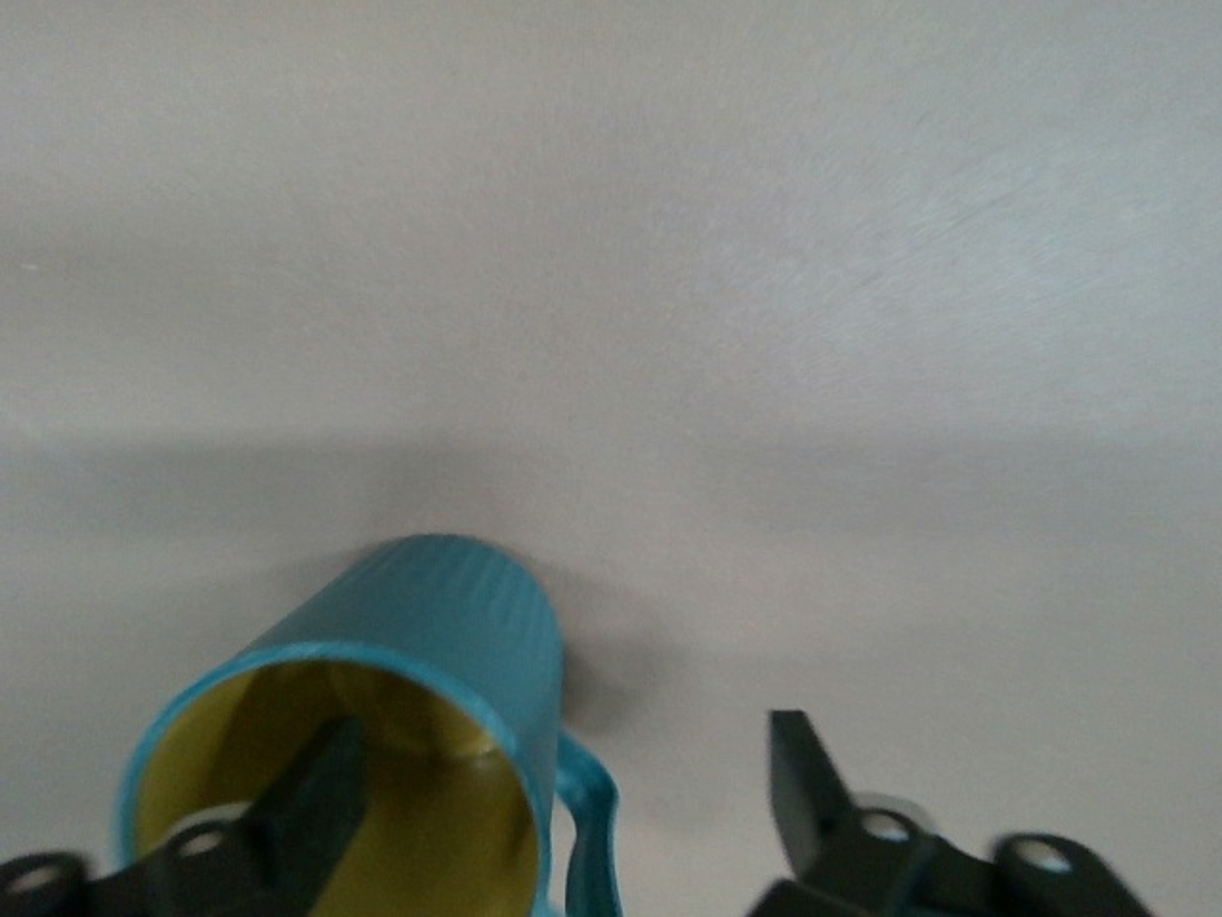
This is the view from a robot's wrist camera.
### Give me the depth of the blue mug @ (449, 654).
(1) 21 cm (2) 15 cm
(2)

